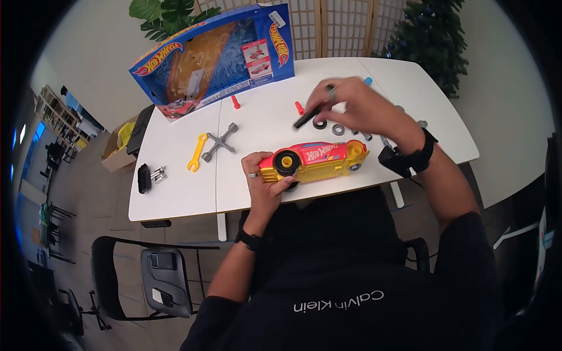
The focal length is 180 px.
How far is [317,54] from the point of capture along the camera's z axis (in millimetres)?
1128

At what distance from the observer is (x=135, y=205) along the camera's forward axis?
456 millimetres

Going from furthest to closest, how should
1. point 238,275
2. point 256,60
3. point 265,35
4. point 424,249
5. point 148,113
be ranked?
point 148,113, point 256,60, point 265,35, point 424,249, point 238,275

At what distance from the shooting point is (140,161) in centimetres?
53.7

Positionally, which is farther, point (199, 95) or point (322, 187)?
point (199, 95)

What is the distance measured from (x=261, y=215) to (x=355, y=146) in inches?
9.51

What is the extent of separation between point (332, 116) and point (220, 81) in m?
0.55

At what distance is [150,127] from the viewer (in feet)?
1.99

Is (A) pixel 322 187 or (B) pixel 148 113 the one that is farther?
(B) pixel 148 113

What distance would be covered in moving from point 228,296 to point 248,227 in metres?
0.17

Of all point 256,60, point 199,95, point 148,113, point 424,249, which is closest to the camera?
point 424,249

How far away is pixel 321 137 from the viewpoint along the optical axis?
1.615ft

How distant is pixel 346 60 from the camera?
24.78 inches

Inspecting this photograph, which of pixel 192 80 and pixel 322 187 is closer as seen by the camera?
pixel 322 187

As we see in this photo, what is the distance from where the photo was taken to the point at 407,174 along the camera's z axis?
275 millimetres

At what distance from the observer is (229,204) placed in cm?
43.7

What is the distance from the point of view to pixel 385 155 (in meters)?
0.27

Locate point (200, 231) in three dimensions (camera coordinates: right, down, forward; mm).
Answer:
(-599, 370, 1125)

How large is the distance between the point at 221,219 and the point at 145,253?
1.926 feet

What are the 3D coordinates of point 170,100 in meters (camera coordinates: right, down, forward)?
(-0.431, -0.291, 0.521)

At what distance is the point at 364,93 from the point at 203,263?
114.4 cm

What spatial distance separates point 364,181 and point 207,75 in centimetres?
63.3

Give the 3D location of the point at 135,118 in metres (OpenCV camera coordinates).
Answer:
(-1.429, -0.566, 1.186)
